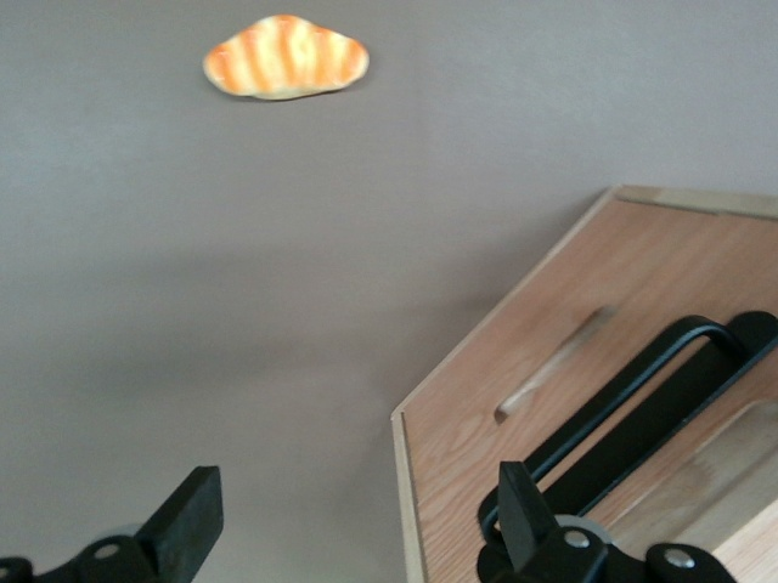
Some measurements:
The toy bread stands 3cm high.
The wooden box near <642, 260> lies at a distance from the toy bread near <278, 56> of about 33cm.
